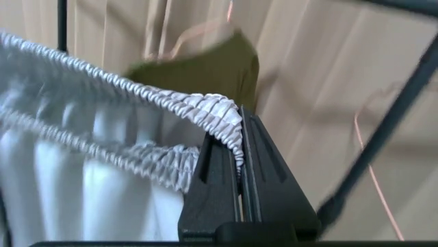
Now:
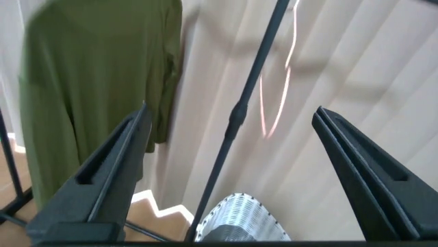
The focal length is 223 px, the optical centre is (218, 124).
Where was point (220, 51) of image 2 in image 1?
[296, 118]
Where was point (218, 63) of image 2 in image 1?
[292, 132]
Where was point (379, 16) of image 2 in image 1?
out of view
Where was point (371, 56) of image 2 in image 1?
out of view
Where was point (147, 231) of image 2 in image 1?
out of view
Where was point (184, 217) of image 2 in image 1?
out of view
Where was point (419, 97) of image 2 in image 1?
out of view
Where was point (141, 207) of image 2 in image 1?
out of view
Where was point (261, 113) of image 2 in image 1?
hidden
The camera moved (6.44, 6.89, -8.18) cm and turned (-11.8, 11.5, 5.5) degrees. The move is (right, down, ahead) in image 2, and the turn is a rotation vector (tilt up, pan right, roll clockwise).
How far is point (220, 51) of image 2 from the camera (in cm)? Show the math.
Match in image 1: (296, 118)
Lens distortion: small
With the camera's turn undone = (296, 118) rotated by (11.8, -11.5, -5.5) degrees = (247, 67)
Shift in x = 247 - 220 = 27 px
Pixels from centre = 247 - 218 = 29 px
Depth = (focal length * move right - pixels from centre * move ahead) / shift = (223 * 6.44 - 29 * (-8.18)) / 27 = (1436.12 - (-237.22)) / 27 = 1673.34 / 27 = 62.0 cm
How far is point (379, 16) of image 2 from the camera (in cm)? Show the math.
Match in image 1: out of view, so can't triangulate
Depth by eye: about 52.4 cm
